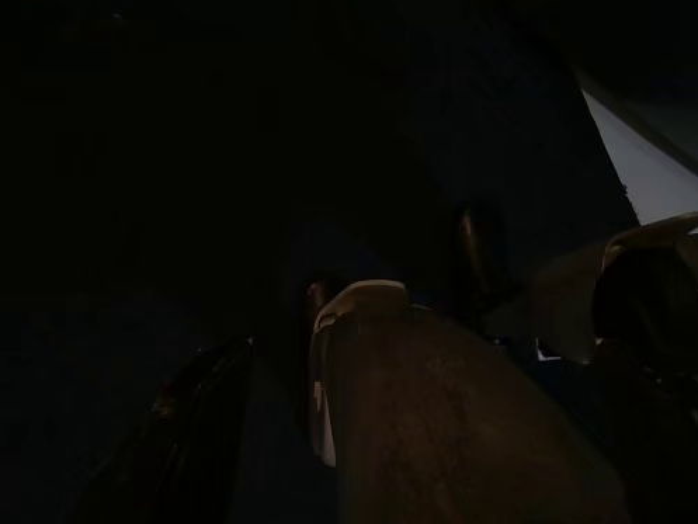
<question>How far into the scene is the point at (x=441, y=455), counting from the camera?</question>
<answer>130 mm</answer>
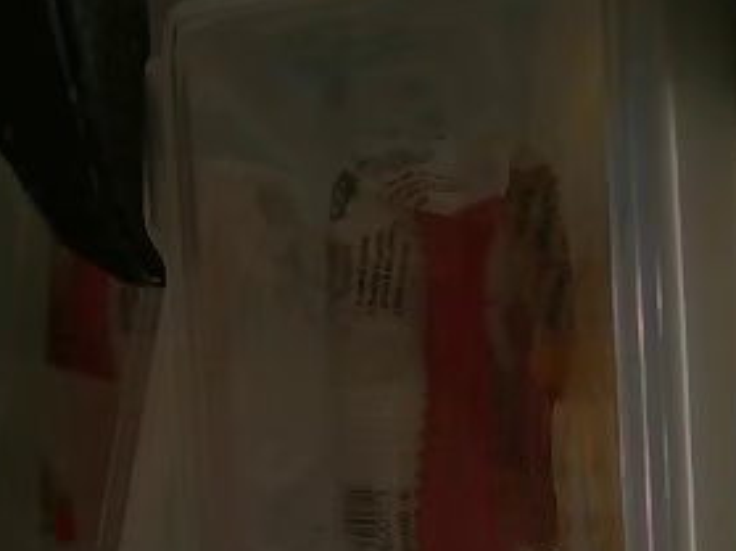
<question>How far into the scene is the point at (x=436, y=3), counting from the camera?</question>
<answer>109 mm</answer>
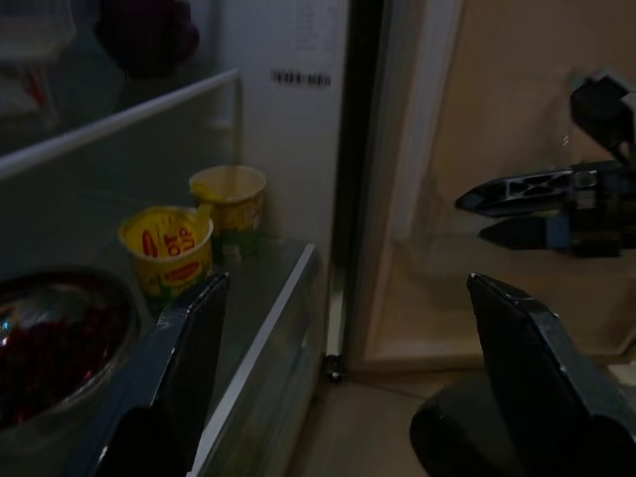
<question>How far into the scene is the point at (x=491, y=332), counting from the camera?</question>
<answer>97 mm</answer>
